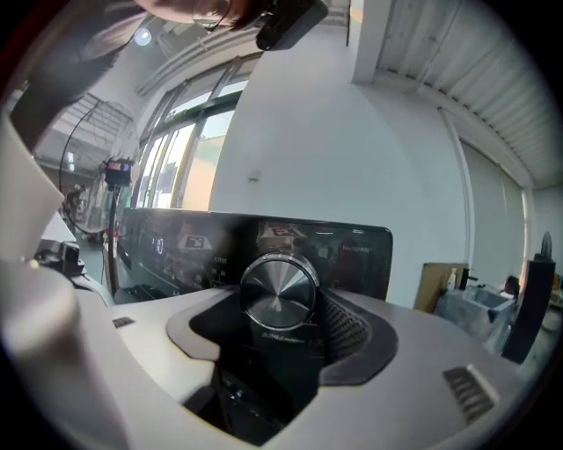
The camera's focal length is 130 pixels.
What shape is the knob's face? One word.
Round

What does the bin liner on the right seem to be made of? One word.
Plastic

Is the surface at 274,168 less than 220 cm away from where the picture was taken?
yes

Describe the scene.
A wide-angle view shows a gripper with pale body parts and dark jaws positioned around a round silver knob on a glossy black control panel. Behind the panel are a plain pale wall, tall windows on the left and a ribbed ceiling. Assorted equipment stands to the left, and a bin with a clear plastic liner is on the right.

